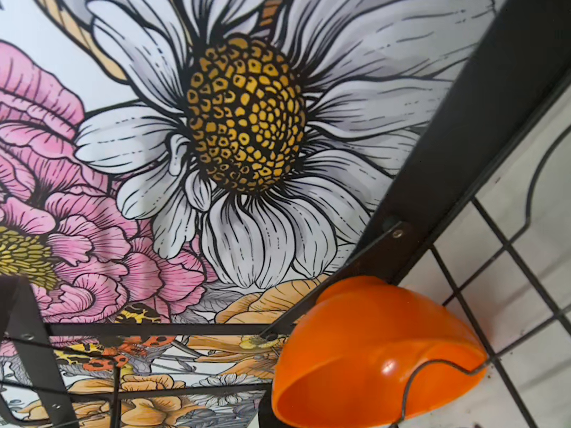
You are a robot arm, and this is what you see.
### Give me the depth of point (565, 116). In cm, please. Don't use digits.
Fifteen centimetres.

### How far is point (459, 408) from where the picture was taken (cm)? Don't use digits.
Twenty centimetres.

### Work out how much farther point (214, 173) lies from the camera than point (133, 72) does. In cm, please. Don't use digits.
Five centimetres.

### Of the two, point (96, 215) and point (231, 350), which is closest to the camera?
Point (96, 215).

